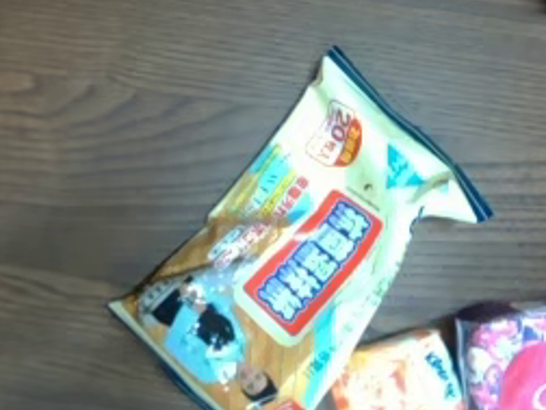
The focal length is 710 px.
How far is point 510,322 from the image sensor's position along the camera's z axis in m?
0.412

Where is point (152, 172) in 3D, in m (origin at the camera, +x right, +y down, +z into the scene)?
(-0.078, -0.021, 0.447)

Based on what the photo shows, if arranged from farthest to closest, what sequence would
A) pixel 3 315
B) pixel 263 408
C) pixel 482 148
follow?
pixel 482 148 → pixel 3 315 → pixel 263 408

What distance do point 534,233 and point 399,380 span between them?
0.441 ft

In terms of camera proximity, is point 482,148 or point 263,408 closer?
point 263,408

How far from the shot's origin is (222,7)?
1.504 feet

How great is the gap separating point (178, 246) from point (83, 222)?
0.063 metres

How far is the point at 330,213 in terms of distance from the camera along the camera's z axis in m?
0.422

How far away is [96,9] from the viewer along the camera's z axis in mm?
449

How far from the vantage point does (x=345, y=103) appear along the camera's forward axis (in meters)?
0.432

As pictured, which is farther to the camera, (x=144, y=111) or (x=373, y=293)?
(x=144, y=111)

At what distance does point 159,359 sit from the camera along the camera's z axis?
1.442 ft

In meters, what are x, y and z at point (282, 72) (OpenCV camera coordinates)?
(0.005, -0.086, 0.460)

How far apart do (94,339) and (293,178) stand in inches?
6.29

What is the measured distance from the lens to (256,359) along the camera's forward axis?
15.94 inches

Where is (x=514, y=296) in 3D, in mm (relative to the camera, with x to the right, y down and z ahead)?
(153, 58, 467)

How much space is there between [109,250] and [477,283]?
0.236 metres

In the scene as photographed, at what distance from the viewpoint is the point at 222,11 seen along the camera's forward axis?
458mm

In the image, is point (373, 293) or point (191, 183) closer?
point (373, 293)

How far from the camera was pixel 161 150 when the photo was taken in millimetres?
448

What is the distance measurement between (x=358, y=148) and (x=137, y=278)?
159mm

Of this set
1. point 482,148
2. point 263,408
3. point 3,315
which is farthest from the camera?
point 482,148

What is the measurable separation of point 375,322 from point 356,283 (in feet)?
0.192
